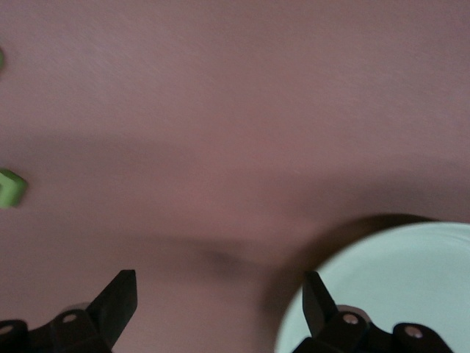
What's the distance between the gripper's fingertips and the round glossy pale green plate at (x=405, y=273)? In centimetres, please. Use a full sentence.
Answer:
The round glossy pale green plate is located 13.4 cm from the end effector's fingertips.
